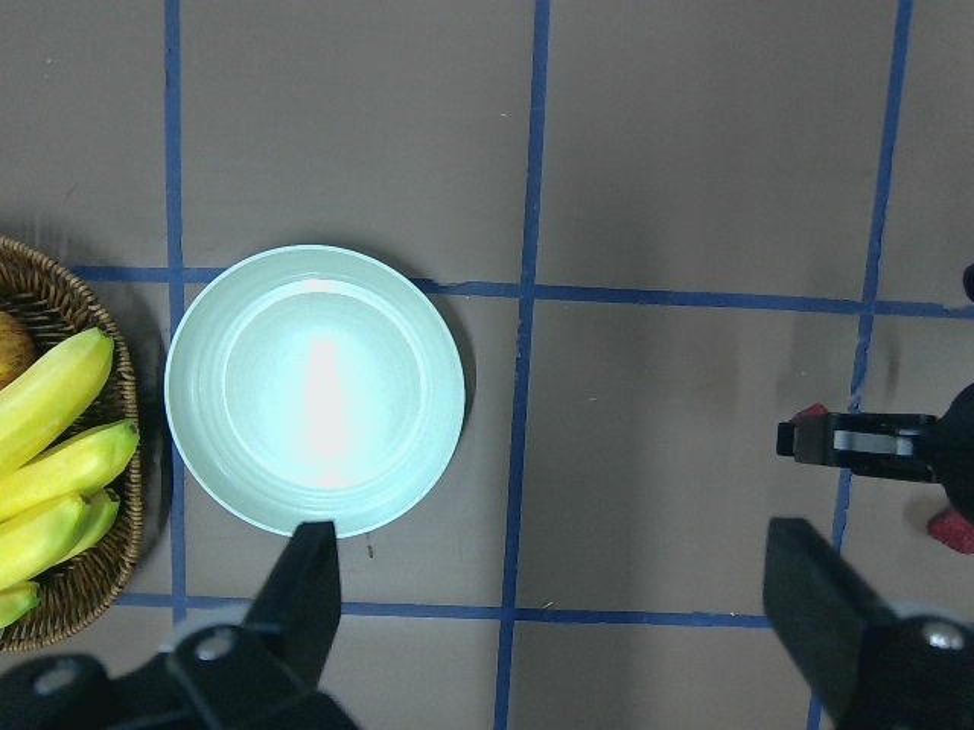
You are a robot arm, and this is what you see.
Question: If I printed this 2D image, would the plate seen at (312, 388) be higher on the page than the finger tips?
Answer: yes

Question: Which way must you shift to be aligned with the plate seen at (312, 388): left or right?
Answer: left

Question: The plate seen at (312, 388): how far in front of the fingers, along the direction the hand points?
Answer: 0.320 m

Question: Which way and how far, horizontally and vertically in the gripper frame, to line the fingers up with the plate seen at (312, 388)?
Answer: left by 0.146 m, then down by 0.046 m

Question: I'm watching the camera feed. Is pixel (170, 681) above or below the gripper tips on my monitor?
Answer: below

